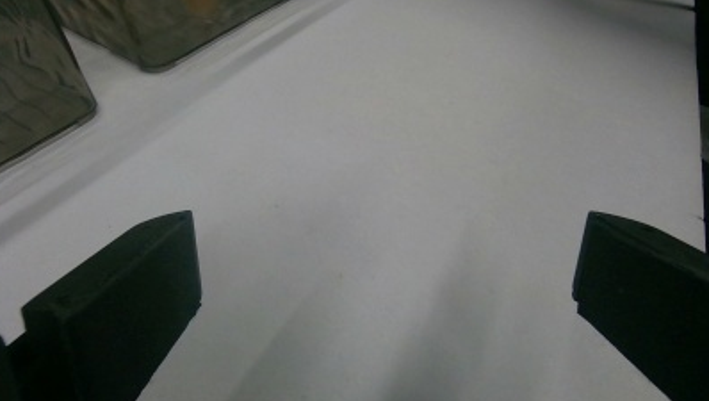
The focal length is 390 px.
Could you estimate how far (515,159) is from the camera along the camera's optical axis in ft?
0.630

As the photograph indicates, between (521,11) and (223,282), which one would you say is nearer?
(223,282)

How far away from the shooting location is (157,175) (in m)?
0.161

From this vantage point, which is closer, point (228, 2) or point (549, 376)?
point (549, 376)

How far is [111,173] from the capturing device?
0.159 m

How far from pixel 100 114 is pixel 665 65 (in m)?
0.353

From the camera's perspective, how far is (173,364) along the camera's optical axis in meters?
0.117

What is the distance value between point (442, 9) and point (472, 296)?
0.740 ft

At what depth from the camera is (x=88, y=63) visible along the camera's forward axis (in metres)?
0.200

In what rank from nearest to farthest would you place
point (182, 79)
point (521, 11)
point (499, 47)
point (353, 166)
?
point (353, 166)
point (182, 79)
point (499, 47)
point (521, 11)

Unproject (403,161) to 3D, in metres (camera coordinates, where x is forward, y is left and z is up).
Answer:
(0.183, -0.023, 0.019)

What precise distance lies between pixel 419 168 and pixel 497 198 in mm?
38

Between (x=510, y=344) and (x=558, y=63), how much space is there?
0.665 feet

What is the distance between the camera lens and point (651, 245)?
0.068 metres

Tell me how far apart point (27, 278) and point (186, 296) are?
0.292ft

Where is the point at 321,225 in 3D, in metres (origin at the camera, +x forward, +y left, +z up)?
(0.155, 0.013, -0.010)

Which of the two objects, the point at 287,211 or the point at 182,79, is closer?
the point at 287,211

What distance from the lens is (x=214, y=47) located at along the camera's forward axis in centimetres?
22.2

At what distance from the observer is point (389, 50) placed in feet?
0.790

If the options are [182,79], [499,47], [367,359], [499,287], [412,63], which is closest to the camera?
[367,359]

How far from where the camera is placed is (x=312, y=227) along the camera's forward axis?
0.154 meters

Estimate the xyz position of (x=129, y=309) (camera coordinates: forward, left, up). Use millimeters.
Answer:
(64, 37, -18)
